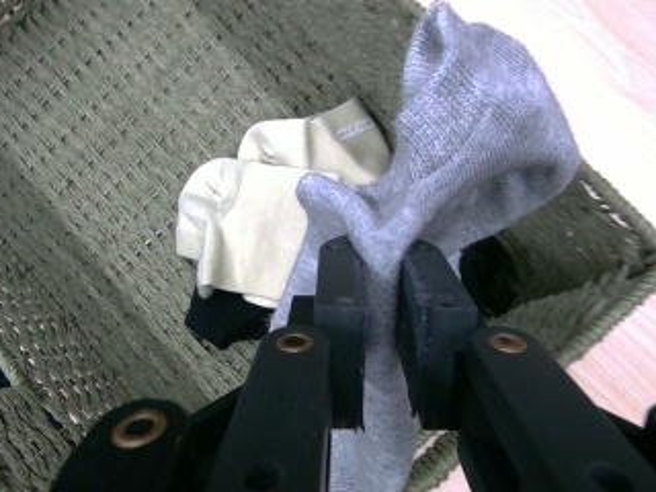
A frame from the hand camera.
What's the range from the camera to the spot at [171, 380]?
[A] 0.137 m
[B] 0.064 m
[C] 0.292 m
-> C
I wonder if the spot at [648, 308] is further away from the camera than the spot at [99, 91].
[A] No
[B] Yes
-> A
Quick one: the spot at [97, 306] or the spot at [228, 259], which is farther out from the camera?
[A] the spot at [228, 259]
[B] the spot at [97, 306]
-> B
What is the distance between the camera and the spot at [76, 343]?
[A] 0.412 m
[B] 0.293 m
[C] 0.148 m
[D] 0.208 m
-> B
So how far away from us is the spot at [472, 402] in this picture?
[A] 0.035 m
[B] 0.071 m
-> B
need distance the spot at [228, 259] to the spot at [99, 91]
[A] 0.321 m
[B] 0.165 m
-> B
